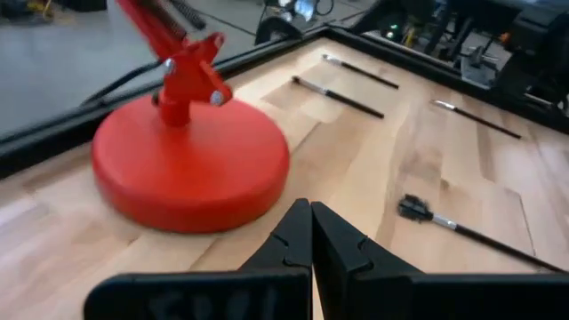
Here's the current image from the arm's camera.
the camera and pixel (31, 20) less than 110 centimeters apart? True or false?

false

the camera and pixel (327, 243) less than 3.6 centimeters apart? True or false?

false

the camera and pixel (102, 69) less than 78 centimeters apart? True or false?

false

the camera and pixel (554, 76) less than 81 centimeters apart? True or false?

true

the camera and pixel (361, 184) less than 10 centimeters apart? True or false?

false

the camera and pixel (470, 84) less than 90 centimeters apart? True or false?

true

